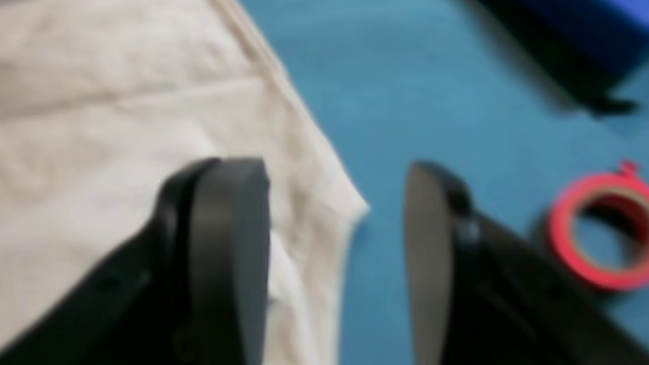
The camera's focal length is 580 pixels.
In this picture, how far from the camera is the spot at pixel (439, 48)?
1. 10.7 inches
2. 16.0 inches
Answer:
1
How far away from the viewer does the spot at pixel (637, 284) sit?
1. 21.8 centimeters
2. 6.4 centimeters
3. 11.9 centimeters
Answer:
1
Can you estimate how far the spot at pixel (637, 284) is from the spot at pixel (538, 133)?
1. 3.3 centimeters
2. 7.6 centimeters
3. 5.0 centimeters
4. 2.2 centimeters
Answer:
2
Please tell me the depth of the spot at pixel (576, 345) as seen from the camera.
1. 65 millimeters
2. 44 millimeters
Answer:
1
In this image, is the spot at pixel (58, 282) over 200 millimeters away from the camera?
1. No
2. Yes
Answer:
2
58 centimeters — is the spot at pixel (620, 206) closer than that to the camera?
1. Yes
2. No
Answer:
1
